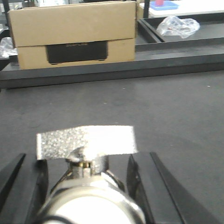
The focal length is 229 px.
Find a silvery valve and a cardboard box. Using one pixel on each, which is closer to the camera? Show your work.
Silvery valve: at (85, 142), depth ≈ 9.8 cm
Cardboard box: at (73, 32), depth ≈ 88.5 cm
Depths: 9.8 < 88.5
Closer to the camera: silvery valve
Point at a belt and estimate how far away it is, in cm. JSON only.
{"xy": [173, 107], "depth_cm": 77.7}
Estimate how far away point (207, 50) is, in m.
1.155
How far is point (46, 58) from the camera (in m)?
0.928
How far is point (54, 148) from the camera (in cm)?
10.1
